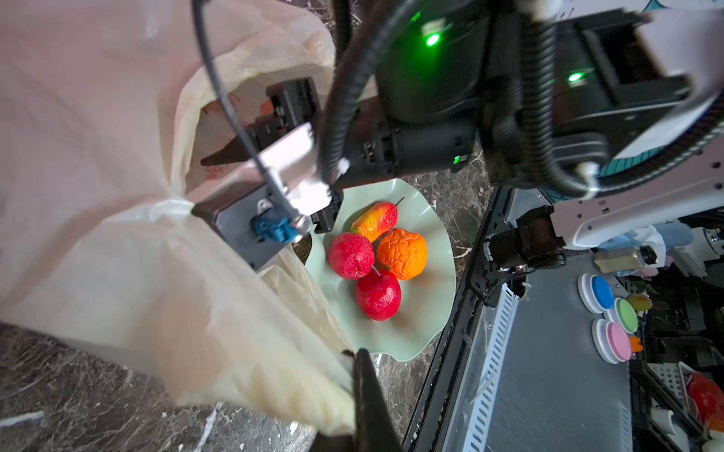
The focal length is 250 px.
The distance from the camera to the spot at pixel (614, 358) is 55 cm.
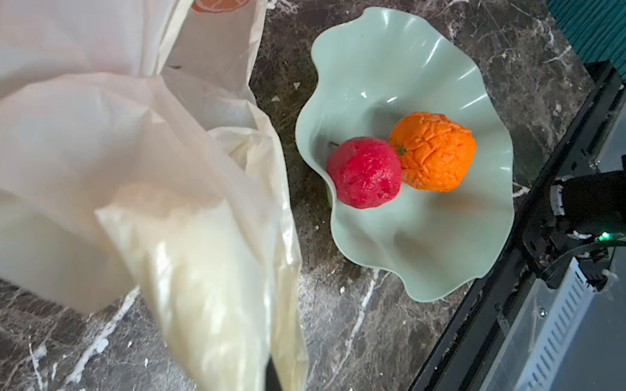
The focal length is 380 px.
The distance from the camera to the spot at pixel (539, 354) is 46 cm.
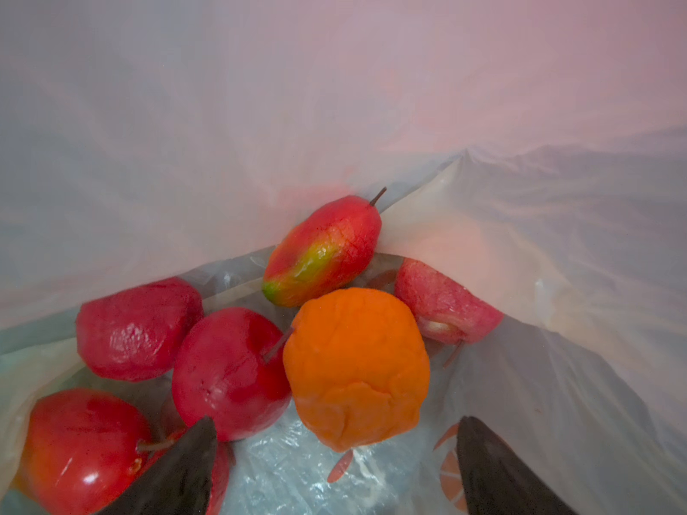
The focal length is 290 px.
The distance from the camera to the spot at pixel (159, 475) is 7 cm.
